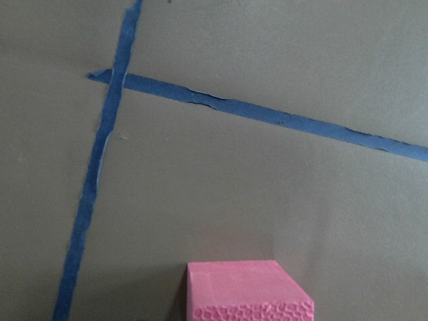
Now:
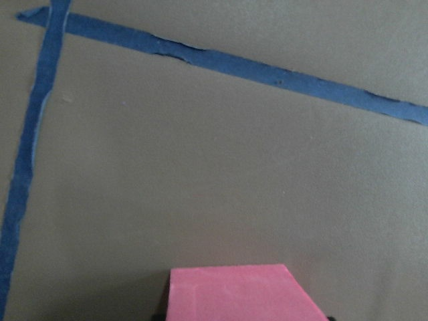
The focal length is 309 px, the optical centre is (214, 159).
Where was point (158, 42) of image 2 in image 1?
[192, 94]
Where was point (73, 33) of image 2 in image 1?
[130, 88]
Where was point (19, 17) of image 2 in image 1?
[89, 76]
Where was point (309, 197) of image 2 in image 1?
[306, 209]
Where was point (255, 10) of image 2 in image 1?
[263, 69]
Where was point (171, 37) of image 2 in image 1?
[201, 90]
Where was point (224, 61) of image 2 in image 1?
[240, 107]
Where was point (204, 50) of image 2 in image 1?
[226, 99]
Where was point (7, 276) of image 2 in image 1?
[75, 274]
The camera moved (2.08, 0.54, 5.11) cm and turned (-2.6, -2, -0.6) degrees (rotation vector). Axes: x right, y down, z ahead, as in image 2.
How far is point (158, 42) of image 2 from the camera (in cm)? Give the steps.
Match in image 1: (192, 94)
Lens distortion: small
Without the rotation = (192, 94) rotated by (2.6, 2, 0.6) degrees = (203, 79)
Shift in x = 203 - 158 = 45 px
Pixels from centre = 203 - 214 = -11 px
Depth = (focal length * move right - pixels from centre * move ahead) / shift = (309 * 2.08 - (-11) * 5.11) / 45 = (642.72 - (-56.21)) / 45 = 698.93 / 45 = 15.5 cm
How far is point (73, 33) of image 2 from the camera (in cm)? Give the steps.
Match in image 1: (130, 88)
Lens distortion: small
Without the rotation = (130, 88) rotated by (2.6, 2, 0.6) degrees = (141, 73)
Shift in x = 141 - 73 = 68 px
Pixels from centre = 141 - 214 = -73 px
Depth = (focal length * move right - pixels from centre * move ahead) / shift = (309 * 2.08 - (-73) * 5.11) / 68 = (642.72 - (-373.03)) / 68 = 1015.75 / 68 = 14.9 cm
